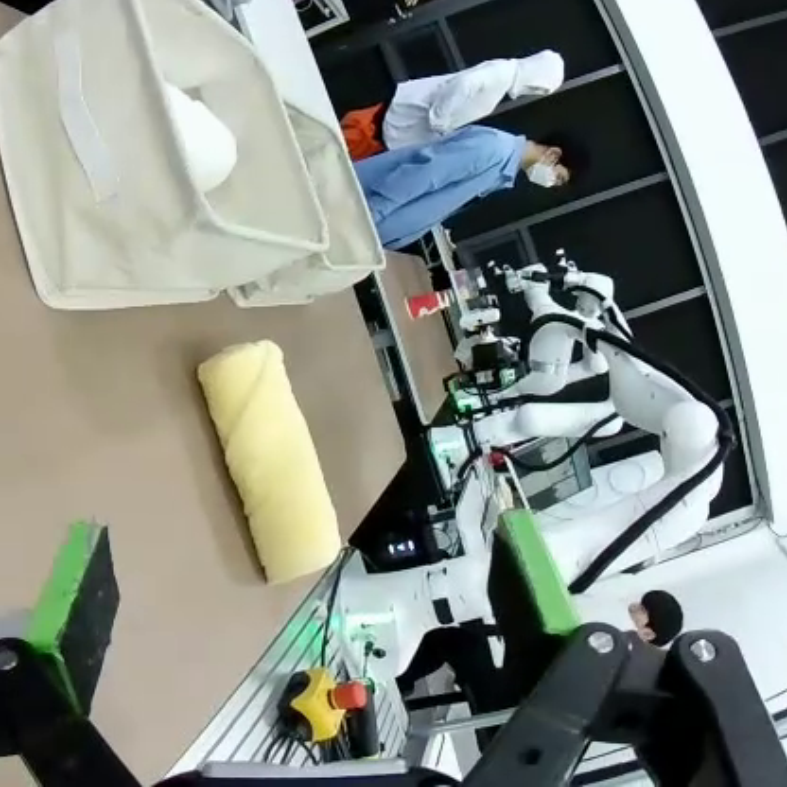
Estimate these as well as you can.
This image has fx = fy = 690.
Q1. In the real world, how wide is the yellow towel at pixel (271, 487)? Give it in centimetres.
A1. 7.8 centimetres or so.

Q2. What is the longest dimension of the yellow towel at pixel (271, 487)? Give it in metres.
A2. 0.210 metres, roughly.

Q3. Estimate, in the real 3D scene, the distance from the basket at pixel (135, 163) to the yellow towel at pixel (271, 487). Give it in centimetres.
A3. Roughly 30.1 centimetres in a straight line.

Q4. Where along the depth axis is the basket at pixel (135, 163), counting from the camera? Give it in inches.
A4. 16.4 inches, roughly.

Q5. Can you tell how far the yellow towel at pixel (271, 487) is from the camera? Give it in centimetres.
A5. Looks like 58.3 centimetres.

